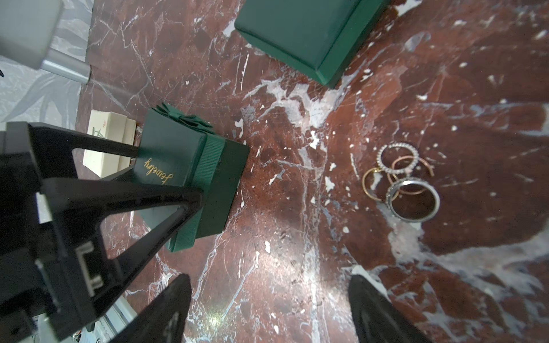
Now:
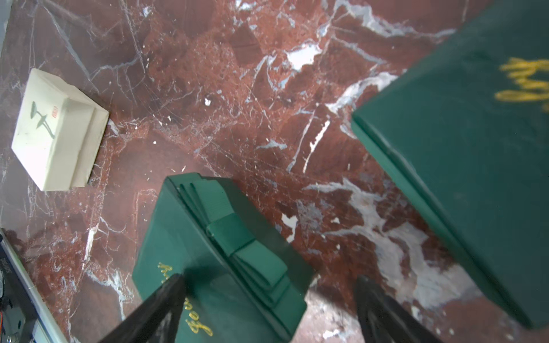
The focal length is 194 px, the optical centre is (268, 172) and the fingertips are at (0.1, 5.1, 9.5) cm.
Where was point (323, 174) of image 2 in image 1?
[251, 85]
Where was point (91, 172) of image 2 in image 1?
[130, 160]
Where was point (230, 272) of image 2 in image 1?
[177, 124]
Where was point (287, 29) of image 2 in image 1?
[220, 19]
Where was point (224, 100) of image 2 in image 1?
[195, 75]
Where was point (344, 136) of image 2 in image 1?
[257, 57]
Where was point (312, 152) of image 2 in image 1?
[243, 76]
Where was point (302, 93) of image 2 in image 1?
[233, 47]
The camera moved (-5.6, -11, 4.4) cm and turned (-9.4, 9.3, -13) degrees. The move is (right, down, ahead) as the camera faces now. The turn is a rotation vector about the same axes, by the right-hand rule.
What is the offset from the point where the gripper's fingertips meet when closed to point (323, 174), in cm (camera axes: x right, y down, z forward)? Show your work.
In image 1: (251, 85)
Lens distortion: small
Without the rotation = (251, 85) rotated by (9.4, -9.3, 13) degrees = (242, 36)
Disparity in y = 36 - 174 = -138 px
Pixels from centre = 36 - 172 = -136 px
Depth = (focal length * move down - pixels from centre * move ahead) / disparity = (194 * (-11) - (-136) * 4.4) / (-138) = (-2134 - (-598.4)) / (-138) = -1535.6 / (-138) = 11.1 cm
Right of the camera = (x - centre x) * depth / focal length = (323 - 268) * 11.1 / 194 = 3.1 cm
Down from the camera = (y - centre y) * depth / focal length = (174 - 172) * 11.1 / 194 = 0.1 cm
Offset = (right, down, depth) - fingertips = (3.1, 0.1, 11.1) - (0.1, 5.1, 9.5) = (3.0, -5.0, 1.6) cm
If I closed now, would that point be between the fingertips? no
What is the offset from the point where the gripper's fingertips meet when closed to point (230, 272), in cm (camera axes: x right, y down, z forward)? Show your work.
In image 1: (177, 124)
Lens distortion: small
Without the rotation = (177, 124) rotated by (9.4, -9.3, 13) degrees = (147, 55)
Disparity in y = 55 - 272 = -217 px
Pixels from centre = 55 - 172 = -117 px
Depth = (focal length * move down - pixels from centre * move ahead) / disparity = (194 * (-11) - (-117) * 4.4) / (-217) = (-2134 - (-514.8)) / (-217) = -1619.2 / (-217) = 7.5 cm
Right of the camera ≈ -1.5 cm
Down from the camera ≈ 3.6 cm
Offset = (right, down, depth) - fingertips = (-1.5, 3.6, 7.5) - (0.1, 5.1, 9.5) = (-1.6, -1.5, -2.0) cm
If I closed now, would that point be between the fingertips? no
